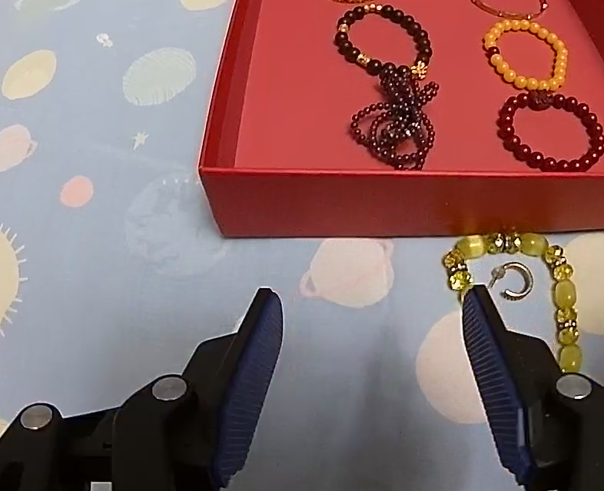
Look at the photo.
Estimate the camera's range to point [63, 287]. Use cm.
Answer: 20
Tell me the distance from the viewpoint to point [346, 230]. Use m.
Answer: 0.20
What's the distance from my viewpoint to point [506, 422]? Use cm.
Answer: 8
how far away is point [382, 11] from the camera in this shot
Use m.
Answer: 0.27
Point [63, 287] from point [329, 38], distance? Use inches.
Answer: 8
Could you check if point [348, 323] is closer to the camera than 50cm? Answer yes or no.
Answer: Yes.
